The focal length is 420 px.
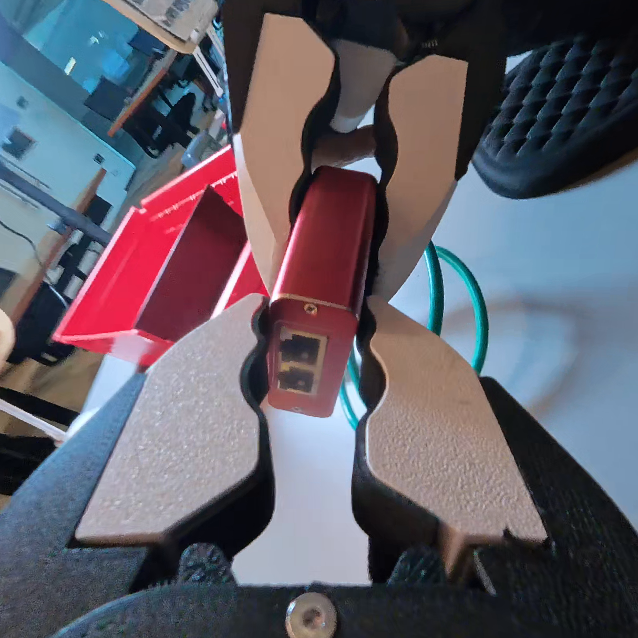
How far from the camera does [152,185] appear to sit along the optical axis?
4.97 metres

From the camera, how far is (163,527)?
0.06m

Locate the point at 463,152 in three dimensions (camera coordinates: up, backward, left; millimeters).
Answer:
(56, -146, -49)

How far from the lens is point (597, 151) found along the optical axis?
24.4 centimetres

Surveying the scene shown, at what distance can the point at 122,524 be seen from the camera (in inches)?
2.46

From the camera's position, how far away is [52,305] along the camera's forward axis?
7.349 feet

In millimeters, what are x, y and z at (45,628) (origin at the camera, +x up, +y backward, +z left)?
(-38, -51, 34)

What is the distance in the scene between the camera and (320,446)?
0.929ft

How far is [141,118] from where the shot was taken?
3.42 metres

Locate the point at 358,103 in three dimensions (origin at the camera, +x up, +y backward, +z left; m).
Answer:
(0.089, -0.178, -0.016)

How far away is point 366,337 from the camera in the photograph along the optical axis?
0.369 feet

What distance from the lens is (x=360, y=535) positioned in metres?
0.23

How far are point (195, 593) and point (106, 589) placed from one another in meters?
0.01
